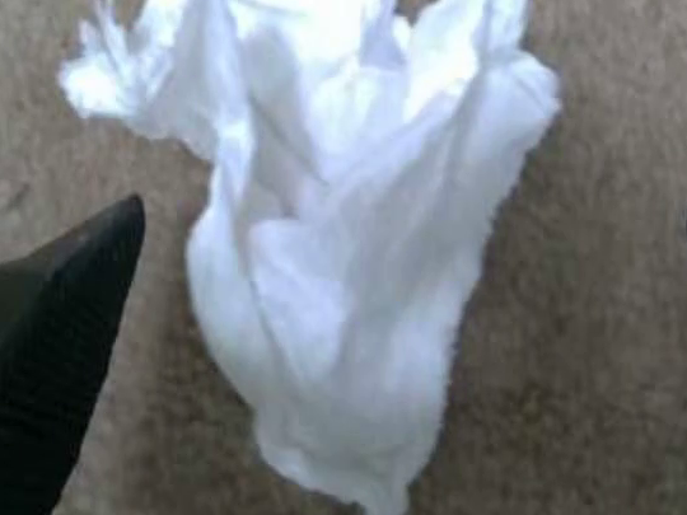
Which is the more faraway one, the spot at pixel (x=613, y=239) or the spot at pixel (x=55, y=450)? Reply in plain English.
=> For the spot at pixel (x=613, y=239) versus the spot at pixel (x=55, y=450), the deeper object is the spot at pixel (x=613, y=239).
depth of the spot at pixel (x=117, y=383)
Reply in plain English.
=> From where the picture was taken, the spot at pixel (x=117, y=383) is about 0.121 m away.
the camera and the spot at pixel (x=589, y=502) more than 0.24 m apart? Yes or no?
=> no
From this vantage point, how far off is the spot at pixel (x=129, y=120)? Reply in plain English.
=> The distance between the lens and the spot at pixel (x=129, y=120) is 0.126 m.
Range to the spot at pixel (x=545, y=164)? Reply in plain English.
=> The camera is separated from the spot at pixel (x=545, y=164) by 0.131 m.
How far is the spot at pixel (x=589, y=75) from me, looking through this camera? Reply in plain English.
=> The distance between the lens and the spot at pixel (x=589, y=75) is 0.133 m.
Calculate the distance from the spot at pixel (x=545, y=164) to the spot at pixel (x=117, y=383). Reply in plain English.
=> The Euclidean distance from the spot at pixel (x=545, y=164) to the spot at pixel (x=117, y=383) measures 0.093 m.
